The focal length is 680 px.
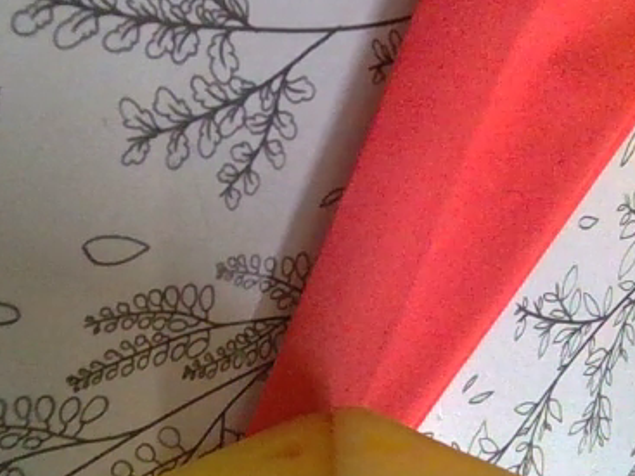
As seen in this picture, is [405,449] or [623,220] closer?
[405,449]

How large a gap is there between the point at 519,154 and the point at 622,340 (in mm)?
58

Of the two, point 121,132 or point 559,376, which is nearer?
point 121,132

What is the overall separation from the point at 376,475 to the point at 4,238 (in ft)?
0.150

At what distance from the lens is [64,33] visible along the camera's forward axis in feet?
0.215

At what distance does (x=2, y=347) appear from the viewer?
69 millimetres

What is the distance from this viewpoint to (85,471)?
77 mm

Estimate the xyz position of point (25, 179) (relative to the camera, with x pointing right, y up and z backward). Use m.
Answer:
(-0.029, 0.006, -0.067)

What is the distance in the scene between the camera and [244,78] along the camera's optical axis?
0.078 metres

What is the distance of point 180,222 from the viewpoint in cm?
7.7

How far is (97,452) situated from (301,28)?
5.5cm

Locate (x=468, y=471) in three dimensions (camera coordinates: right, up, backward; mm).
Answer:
(16, -25, -74)

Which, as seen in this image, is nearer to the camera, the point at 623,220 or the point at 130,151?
the point at 130,151

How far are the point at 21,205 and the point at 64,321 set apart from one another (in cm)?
1.3

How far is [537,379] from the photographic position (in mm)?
124

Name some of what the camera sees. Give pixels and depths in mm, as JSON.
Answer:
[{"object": "paper", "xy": [506, 128], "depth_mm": 99}]

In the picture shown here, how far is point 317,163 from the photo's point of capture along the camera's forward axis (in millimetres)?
86

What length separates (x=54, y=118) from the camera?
0.219 ft
